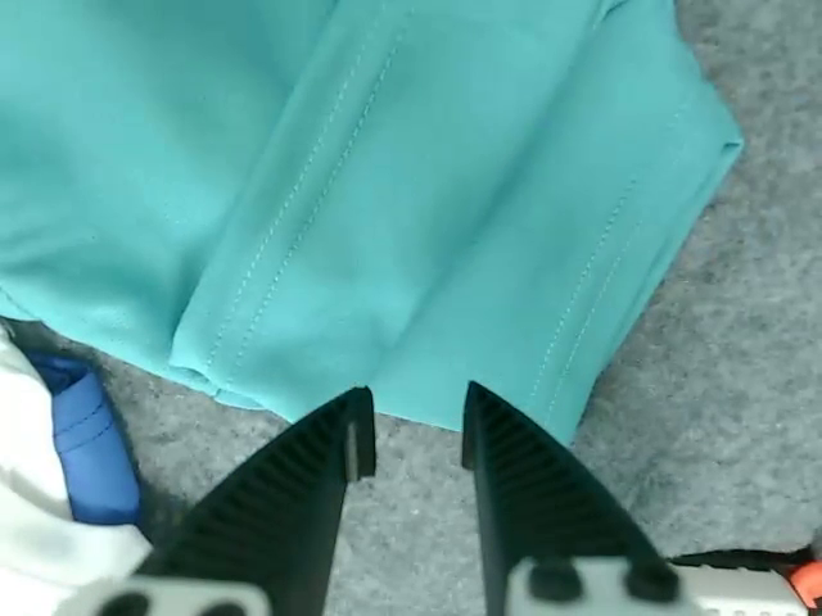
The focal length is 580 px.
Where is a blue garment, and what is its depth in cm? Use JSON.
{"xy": [85, 430], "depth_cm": 17.1}
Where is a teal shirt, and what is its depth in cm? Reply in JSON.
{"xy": [385, 194], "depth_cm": 15.5}
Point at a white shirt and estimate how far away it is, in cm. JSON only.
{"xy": [39, 538], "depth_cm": 17.4}
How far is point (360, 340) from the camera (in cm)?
17.4
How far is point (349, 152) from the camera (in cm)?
14.9
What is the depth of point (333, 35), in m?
0.137
